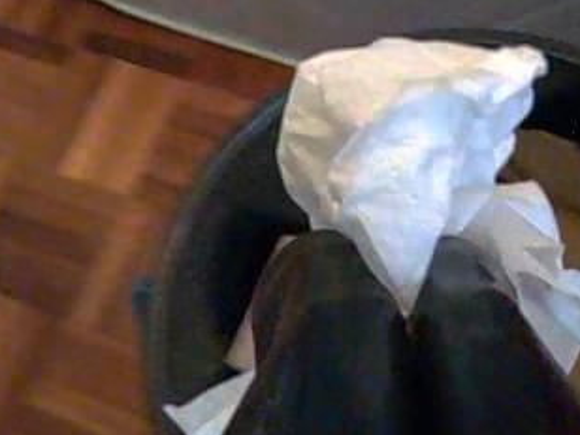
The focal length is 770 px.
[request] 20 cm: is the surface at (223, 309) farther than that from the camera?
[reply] Yep
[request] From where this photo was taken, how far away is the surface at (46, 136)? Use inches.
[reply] 29.4 in
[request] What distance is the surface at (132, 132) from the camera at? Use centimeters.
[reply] 72.1 cm
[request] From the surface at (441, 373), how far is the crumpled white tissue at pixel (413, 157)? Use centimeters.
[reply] 2.5 cm
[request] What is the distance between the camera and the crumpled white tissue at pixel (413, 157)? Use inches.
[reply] 3.1 in
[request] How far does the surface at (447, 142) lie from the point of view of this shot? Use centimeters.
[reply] 8.1 cm
